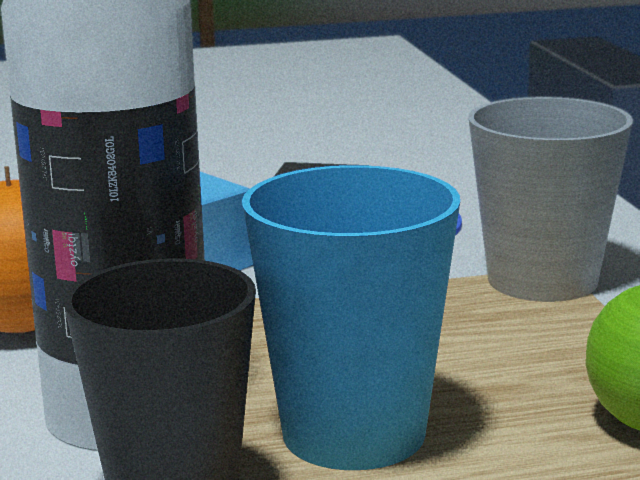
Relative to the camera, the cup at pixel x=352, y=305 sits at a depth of 503 mm.
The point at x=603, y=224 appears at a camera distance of 690 mm.
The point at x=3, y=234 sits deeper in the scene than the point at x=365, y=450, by 100 mm.
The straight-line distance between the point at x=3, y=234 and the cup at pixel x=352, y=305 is 215 mm.
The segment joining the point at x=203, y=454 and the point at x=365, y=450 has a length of 79 mm.
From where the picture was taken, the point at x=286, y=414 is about 546 mm away.
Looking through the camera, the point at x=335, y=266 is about 496 mm away.
